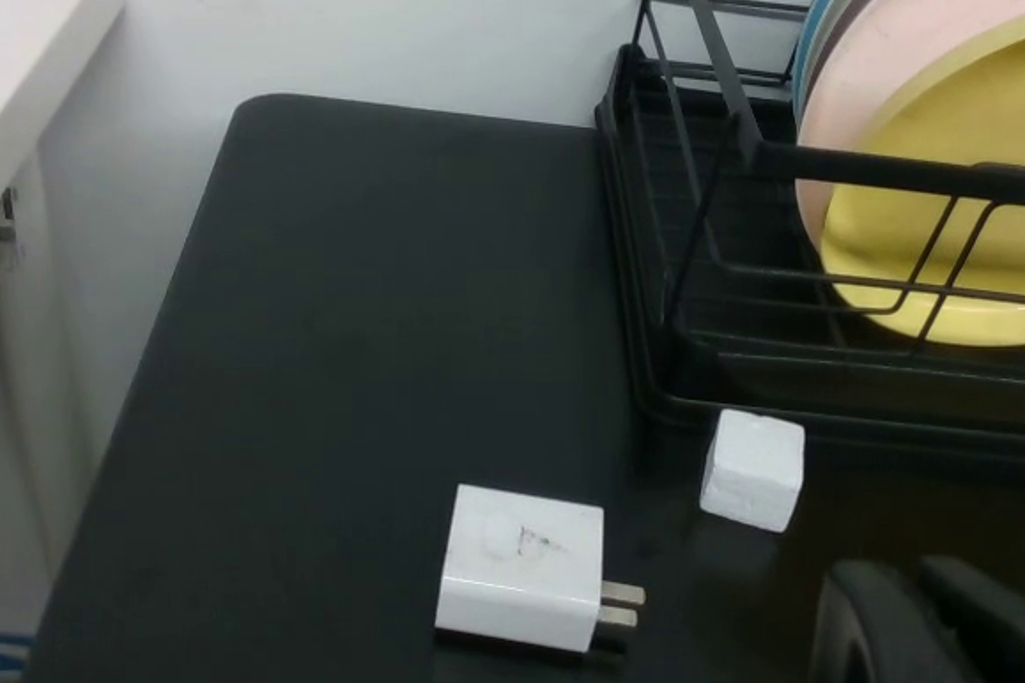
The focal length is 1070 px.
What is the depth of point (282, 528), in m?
0.40
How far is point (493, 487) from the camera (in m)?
0.43
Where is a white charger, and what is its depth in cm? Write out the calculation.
Pixel: (521, 565)
Opposite edges: (446, 555), (642, 589)
Apparent span = √((642 - 446)² + (589 - 555)²) = 199 px
Real span ≈ 7.0 cm
Distance = focal length × real span / apparent span = 1070 × 7.0 / 199 = 37.6 cm
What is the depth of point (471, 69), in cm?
68.8
